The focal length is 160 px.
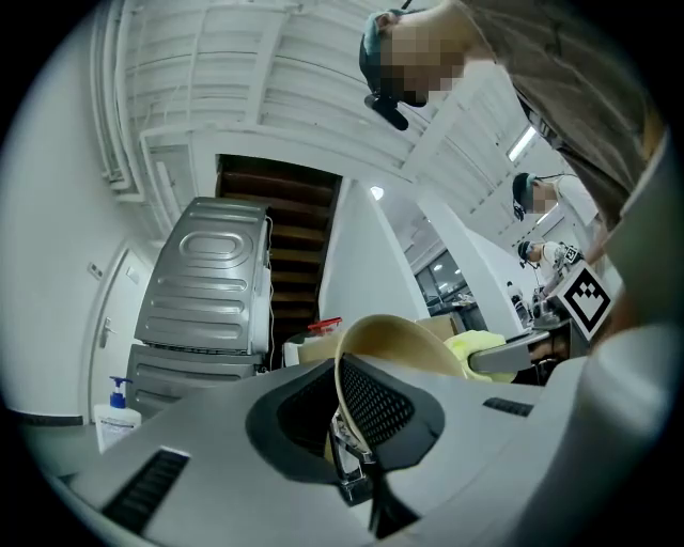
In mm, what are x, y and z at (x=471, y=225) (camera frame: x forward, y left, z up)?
(2630, -2557, 954)

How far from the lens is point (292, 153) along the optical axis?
3.738ft

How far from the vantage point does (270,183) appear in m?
1.345

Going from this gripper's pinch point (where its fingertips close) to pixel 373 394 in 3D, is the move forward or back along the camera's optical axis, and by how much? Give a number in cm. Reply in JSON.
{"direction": "back", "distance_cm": 3.5}

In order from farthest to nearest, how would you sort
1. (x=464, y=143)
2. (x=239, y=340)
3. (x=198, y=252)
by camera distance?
(x=464, y=143) → (x=198, y=252) → (x=239, y=340)

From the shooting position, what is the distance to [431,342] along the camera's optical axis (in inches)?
5.35

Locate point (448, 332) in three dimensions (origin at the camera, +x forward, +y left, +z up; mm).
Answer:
(552, -418, -232)

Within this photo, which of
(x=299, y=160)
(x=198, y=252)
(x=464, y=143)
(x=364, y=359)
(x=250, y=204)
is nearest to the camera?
(x=364, y=359)

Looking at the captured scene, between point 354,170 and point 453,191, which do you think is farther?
point 453,191

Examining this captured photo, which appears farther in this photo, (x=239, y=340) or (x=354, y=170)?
(x=354, y=170)

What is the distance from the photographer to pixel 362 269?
1364 millimetres

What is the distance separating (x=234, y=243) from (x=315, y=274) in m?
1.333

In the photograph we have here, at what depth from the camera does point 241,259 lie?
0.641 m

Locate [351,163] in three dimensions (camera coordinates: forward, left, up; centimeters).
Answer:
(131.9, -8.0, 101.5)

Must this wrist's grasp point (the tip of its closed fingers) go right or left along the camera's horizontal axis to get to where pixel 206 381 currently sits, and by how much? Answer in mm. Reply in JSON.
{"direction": "left", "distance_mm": 439}

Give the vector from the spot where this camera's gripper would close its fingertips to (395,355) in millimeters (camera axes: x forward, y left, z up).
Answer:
(31, -43, -24)

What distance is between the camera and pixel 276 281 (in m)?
1.733

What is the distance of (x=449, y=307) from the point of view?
40.69 inches

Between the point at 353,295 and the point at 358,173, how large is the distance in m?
1.178

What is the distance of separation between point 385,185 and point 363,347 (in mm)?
1812

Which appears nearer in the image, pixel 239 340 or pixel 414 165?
pixel 239 340

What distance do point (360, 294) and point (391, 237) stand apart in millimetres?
543

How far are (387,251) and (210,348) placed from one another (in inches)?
42.27

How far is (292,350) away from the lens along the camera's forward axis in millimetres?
1134

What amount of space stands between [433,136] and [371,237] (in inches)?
53.97

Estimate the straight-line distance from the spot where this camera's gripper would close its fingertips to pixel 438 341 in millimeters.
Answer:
88

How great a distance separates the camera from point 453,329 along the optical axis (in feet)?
1.889
